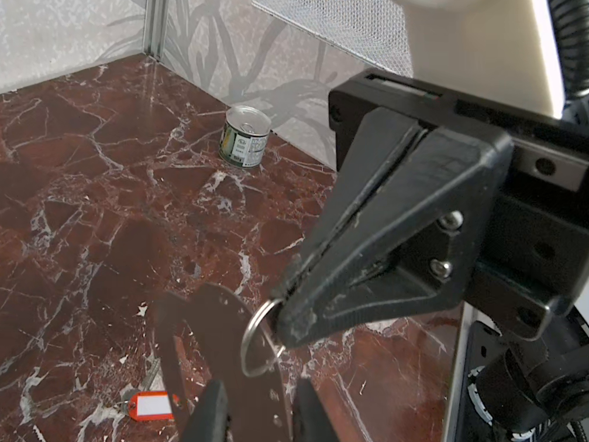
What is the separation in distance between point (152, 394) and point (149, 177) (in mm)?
278

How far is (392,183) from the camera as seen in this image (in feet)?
0.419

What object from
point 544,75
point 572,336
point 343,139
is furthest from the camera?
point 572,336

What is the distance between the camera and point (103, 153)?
53.1 cm

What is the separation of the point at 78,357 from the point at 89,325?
0.031m

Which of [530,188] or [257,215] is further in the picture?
[257,215]

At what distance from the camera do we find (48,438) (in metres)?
0.310

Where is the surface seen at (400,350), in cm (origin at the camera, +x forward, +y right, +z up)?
(48.8, 12.0, -13.7)

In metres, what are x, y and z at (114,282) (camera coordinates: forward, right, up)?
(0.413, -0.193, -0.060)

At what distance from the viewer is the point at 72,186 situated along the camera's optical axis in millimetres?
475

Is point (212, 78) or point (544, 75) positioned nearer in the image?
point (544, 75)

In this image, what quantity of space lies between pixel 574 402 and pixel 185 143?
21.20 inches

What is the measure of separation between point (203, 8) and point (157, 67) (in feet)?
0.478

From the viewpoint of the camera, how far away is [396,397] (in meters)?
0.446

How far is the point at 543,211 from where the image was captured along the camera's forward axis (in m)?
0.136

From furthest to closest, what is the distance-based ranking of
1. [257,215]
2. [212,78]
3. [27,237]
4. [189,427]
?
[212,78], [257,215], [27,237], [189,427]

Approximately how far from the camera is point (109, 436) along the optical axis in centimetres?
32.7

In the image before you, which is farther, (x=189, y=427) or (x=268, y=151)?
(x=268, y=151)

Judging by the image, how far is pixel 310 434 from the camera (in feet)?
0.259

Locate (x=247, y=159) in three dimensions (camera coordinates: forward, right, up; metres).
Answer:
(0.605, -0.076, 0.092)

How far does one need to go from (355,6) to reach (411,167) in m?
0.558

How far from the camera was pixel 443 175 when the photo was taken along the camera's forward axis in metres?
0.124

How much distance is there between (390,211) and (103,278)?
37.6 centimetres
